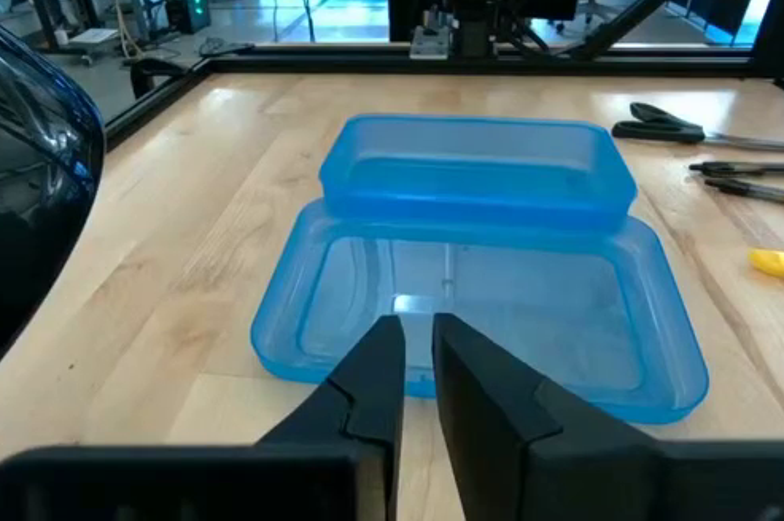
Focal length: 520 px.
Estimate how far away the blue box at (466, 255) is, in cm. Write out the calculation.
True span ≈ 24.1 cm
Edges: (290, 235), (673, 280)
Span in the image = √((673 − 290)² + (280 − 235)²) = 386 px
Distance from the camera = focal length × true span / span in the image = 520 × 24.1 / 386 = 32.5 cm
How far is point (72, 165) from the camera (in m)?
0.111
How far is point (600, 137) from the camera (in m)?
0.409
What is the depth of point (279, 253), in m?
0.358
